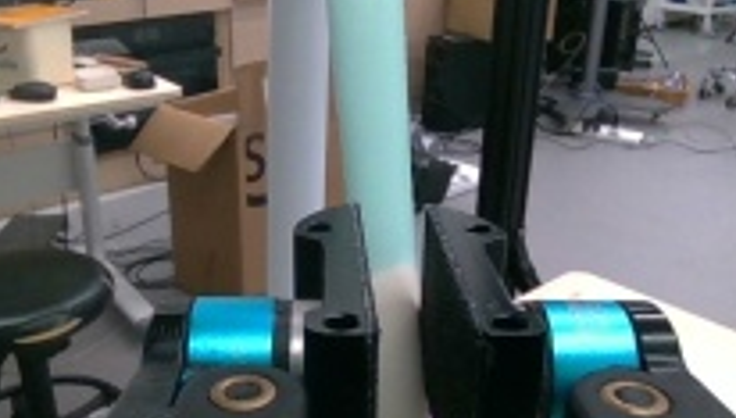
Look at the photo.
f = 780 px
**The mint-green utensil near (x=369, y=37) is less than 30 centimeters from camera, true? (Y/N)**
Y.

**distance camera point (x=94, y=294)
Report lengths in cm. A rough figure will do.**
125 centimeters.

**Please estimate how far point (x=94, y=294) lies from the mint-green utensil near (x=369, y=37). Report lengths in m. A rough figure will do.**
1.22 meters.

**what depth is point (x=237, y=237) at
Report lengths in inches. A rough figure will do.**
77 inches.

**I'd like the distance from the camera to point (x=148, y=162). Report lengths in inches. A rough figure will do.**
117 inches.

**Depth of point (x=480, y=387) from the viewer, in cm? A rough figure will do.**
8 centimeters.

